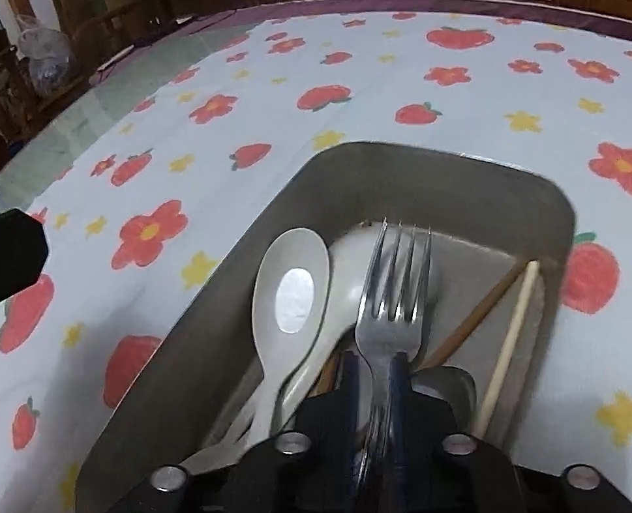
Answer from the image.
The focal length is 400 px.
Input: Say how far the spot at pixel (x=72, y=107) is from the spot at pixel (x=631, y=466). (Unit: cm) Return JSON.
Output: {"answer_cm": 92.4}
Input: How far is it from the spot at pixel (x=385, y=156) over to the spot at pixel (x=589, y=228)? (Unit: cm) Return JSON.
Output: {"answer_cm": 12.1}
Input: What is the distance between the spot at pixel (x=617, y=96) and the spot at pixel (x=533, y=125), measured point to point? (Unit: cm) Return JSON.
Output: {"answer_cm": 11.3}
